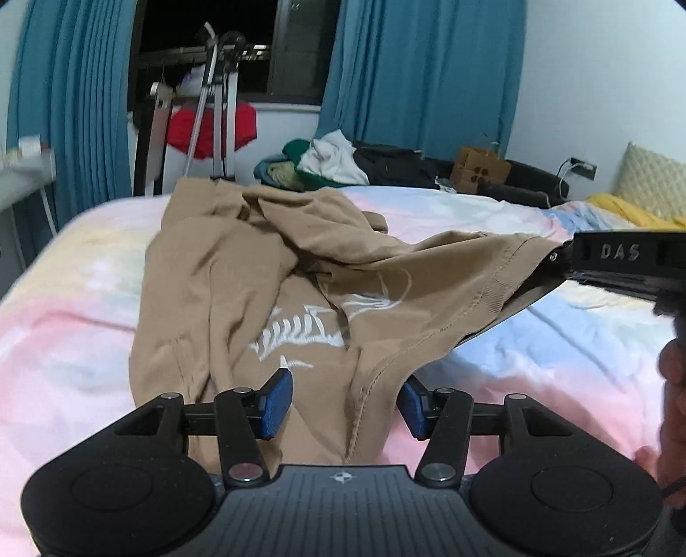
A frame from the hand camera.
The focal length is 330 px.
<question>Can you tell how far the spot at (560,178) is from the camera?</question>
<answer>Approximately 1516 millimeters.</answer>
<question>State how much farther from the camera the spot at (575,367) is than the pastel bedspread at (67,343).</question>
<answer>Approximately 54 millimeters.</answer>
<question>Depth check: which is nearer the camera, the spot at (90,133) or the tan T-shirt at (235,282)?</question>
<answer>The tan T-shirt at (235,282).</answer>
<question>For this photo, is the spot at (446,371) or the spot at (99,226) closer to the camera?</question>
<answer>The spot at (446,371).</answer>
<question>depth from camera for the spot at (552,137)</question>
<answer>Approximately 1598 millimeters.</answer>
